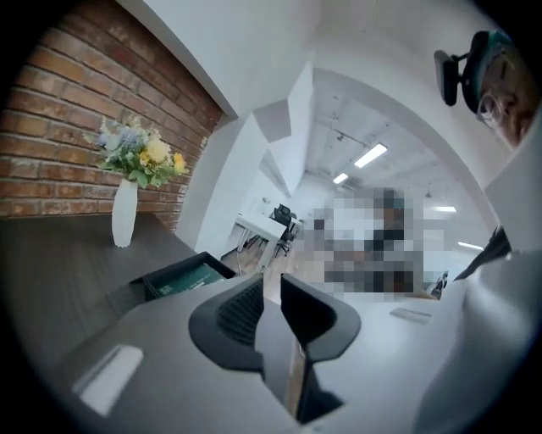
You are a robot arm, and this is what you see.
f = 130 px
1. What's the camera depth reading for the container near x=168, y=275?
Roughly 8.5 inches.
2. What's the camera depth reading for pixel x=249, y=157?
Roughly 32.5 inches.
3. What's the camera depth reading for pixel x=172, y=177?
Roughly 21.8 inches.
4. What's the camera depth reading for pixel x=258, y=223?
Roughly 54.7 inches.
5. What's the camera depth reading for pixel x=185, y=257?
Roughly 15.8 inches.
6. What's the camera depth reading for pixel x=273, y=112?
Roughly 25.1 inches.
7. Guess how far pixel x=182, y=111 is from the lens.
Roughly 16.2 inches.
